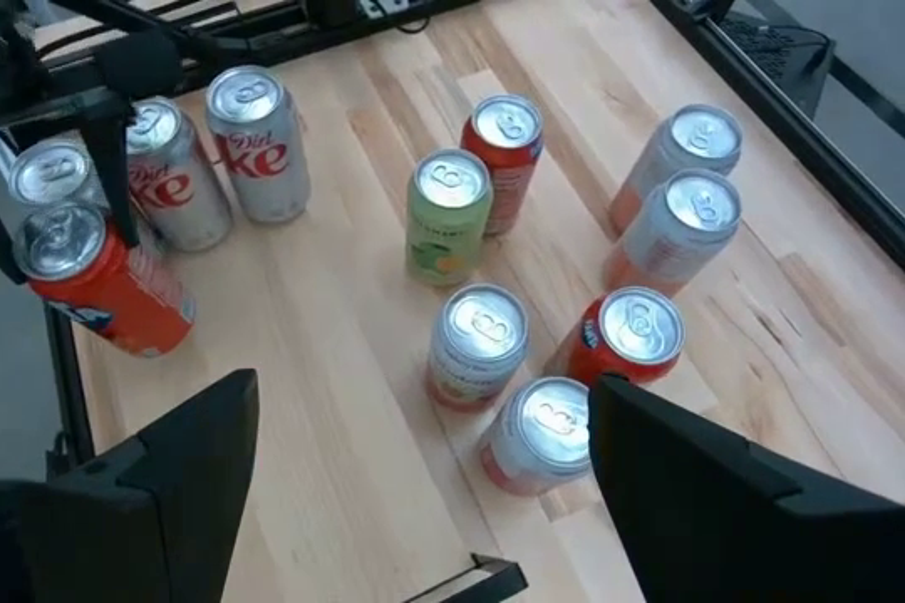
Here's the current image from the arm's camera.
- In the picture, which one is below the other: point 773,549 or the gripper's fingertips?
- Point 773,549
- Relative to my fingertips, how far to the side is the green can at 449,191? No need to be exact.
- Right 4 cm
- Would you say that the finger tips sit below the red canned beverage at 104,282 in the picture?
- Yep
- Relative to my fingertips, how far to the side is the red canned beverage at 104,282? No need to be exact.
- Left 17 cm
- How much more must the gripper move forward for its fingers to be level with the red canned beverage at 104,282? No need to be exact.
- 21 cm
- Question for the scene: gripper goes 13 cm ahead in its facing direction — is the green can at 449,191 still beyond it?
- Yep
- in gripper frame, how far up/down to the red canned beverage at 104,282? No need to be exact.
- Down 4 cm
